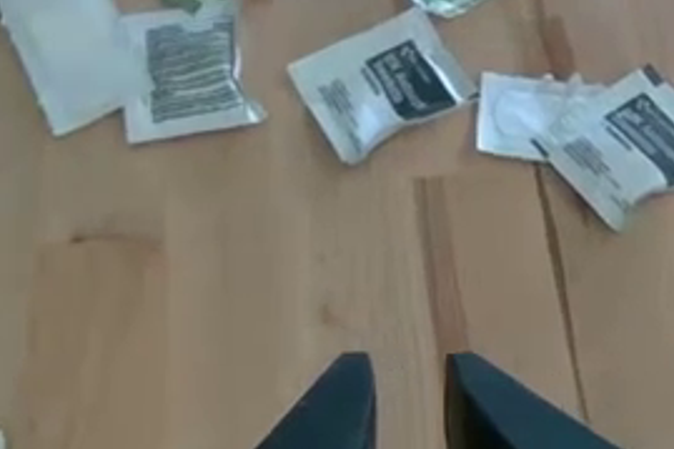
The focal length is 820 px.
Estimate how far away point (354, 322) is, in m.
0.272
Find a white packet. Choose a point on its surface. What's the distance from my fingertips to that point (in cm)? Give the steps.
Where the fingertips would meet: pixel (427, 399), depth ≈ 10.9 cm
White packet: pixel (384, 79), depth ≈ 30.3 cm
Ahead = object depth − fingertip depth = 30.3 − 10.9 = 19.4 cm
Right of the fingertips ≈ 0.3 cm
Down from the fingertips ≈ -8.5 cm
Distance = √(ahead² + right² + down²) = √(19.4² + 0.3² + (-8.5)²) = 21.2 cm
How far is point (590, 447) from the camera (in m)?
0.077
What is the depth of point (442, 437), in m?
0.259
